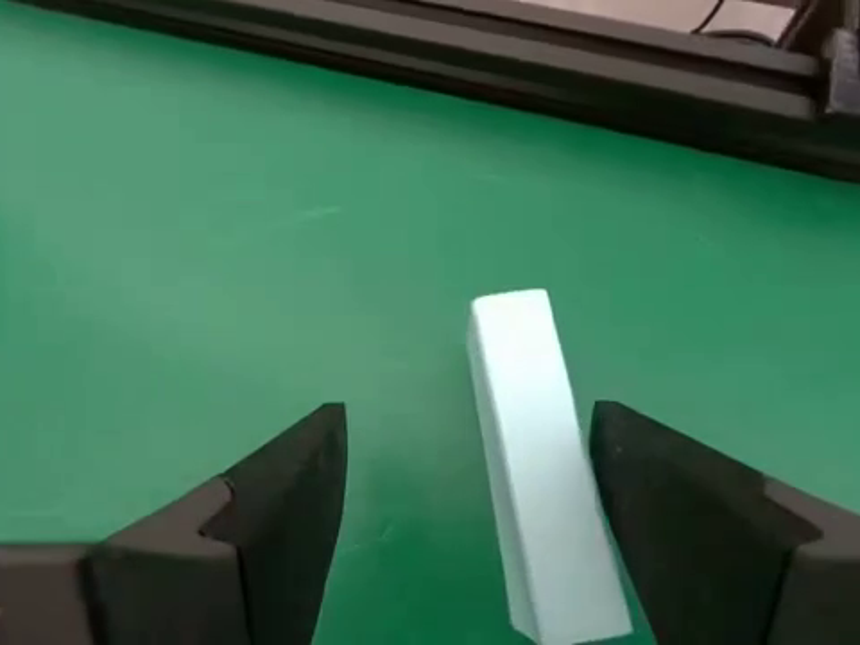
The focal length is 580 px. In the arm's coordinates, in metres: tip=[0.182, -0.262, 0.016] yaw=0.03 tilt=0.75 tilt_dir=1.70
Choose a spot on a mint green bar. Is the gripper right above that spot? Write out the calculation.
Mint green bar: pixel (536, 461)
Spot straight below the gripper: (467, 443)
Offset right in the image ≈ 0.013 m
Offset up in the image ≈ -0.006 m
Image right, in the arm's axes = (cos(yaw), sin(yaw)) = (cos(0.03), sin(0.03)) = (1.000, 0.030)
Image up, in the arm's axes = (-sin(yaw), cos(yaw)) = (-0.030, 1.000)
Move = offset right · image right + offset up · image up = 0.013 · (1.000, 0.030) + (-0.006) · (-0.030, 1.000) = (0.013, -0.006) m
Target = tip + move = (0.182, -0.262) + (0.013, -0.006) = (0.195, -0.268) m
Length of the move = √(0.013² + (-0.006)²) = 0.014 m
Lined up (within 0.02 m)? 0.014 < 0.02, so yes
